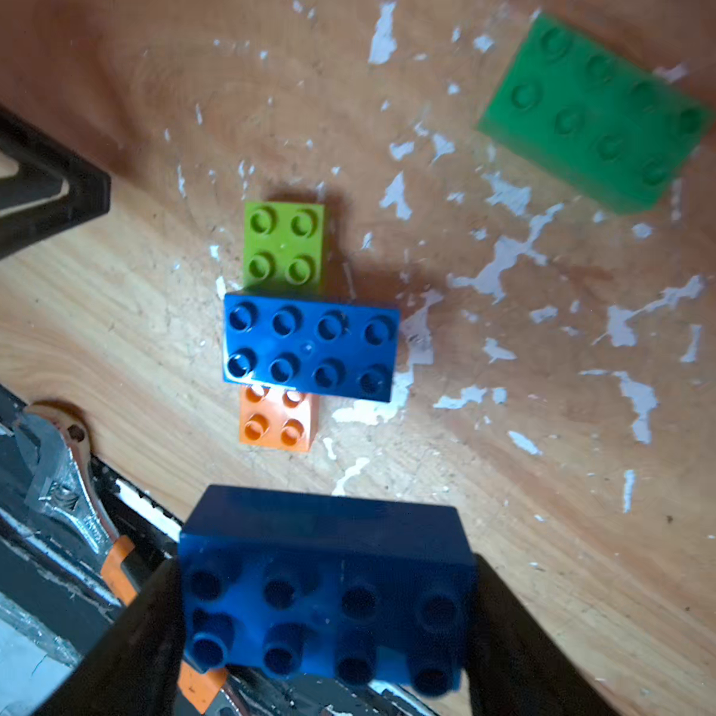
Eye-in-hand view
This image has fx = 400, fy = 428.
What lateral and vertical jog brings the TCP onto the line toward the carried blue brick at (326, 559)? No need to be exact.
Answer:
Go 1 mm left and 13 mm up.
Looking at this frame, how far are the fingertips from the lime four-stud brick at (284, 246)? No need to be exact.
Answer:
110 mm in a straight line.
Does the orange four-stud brick at (278, 422) appear on the left or right relative to the tool tip?
Answer:
It's left for the orange four-stud brick at (278, 422).
Which of the seated blue brick at (308, 347) or the dark green brick at (595, 114) is nearest the gripper's fingertips?
Answer:
The seated blue brick — that one's closer.
How far must you still advance to be level with the orange four-stud brick at (278, 422)? No need to be exact.
Answer:
About 79 mm, forward only.
